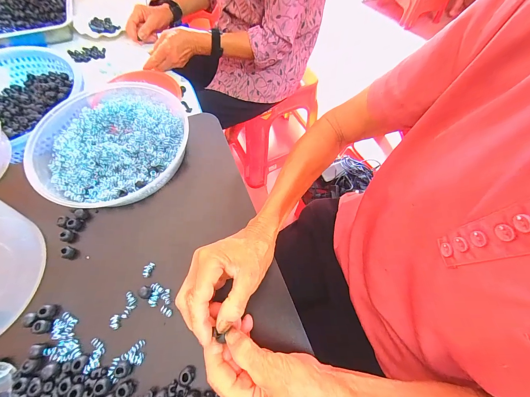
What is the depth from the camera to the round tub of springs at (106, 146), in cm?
37.0
